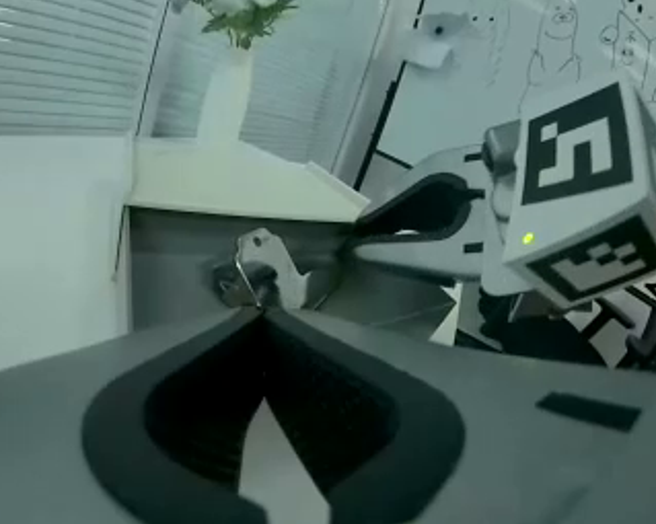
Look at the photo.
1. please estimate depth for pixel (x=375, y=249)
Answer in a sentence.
The camera sees pixel (x=375, y=249) at a depth of 8.9 in.
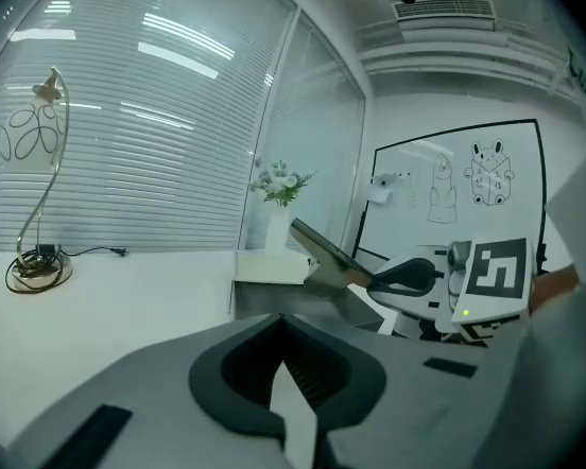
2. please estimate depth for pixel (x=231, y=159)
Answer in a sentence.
The camera sees pixel (x=231, y=159) at a depth of 22.3 in.
